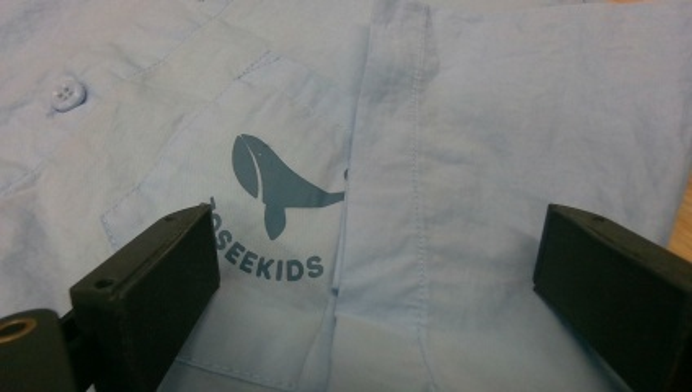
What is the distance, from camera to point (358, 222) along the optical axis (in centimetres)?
34.2

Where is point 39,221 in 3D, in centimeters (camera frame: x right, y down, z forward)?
(-31.6, 2.5, 36.4)

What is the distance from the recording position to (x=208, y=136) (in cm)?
39.3

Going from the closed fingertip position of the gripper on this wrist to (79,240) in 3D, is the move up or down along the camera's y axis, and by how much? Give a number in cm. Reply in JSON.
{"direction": "down", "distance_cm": 3.5}

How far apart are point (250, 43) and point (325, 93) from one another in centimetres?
13.3

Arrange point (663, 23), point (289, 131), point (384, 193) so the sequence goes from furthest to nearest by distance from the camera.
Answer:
point (663, 23) → point (289, 131) → point (384, 193)

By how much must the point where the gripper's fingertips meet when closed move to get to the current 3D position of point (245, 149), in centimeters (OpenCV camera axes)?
(-11.6, -6.0, 27.2)

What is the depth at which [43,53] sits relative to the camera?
1.540 ft

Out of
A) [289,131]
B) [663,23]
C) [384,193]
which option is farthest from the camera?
[663,23]

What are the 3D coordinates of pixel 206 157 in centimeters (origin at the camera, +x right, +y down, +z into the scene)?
(-14.9, -4.2, 38.1)

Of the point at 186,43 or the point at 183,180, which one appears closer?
the point at 183,180

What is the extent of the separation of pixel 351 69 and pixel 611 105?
0.299 metres

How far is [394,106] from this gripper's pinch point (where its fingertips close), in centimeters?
31.2

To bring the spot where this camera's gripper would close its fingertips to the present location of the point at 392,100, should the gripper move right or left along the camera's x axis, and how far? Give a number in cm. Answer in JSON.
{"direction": "right", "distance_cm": 4.6}

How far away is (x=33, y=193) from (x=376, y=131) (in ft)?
1.235

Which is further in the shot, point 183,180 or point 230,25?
point 230,25

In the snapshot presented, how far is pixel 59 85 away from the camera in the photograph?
43.6 cm

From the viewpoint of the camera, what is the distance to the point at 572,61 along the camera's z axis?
423 millimetres

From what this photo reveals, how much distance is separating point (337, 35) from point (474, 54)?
0.175m

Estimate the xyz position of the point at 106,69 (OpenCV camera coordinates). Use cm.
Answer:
(-30.3, -16.2, 44.7)

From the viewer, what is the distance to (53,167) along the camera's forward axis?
15.42 inches

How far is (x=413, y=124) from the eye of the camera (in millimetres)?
389

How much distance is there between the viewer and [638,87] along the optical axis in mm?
403

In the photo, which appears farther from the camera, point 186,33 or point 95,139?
point 186,33

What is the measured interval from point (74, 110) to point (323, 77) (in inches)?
11.94

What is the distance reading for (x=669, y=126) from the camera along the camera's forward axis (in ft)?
1.234

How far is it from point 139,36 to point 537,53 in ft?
1.691
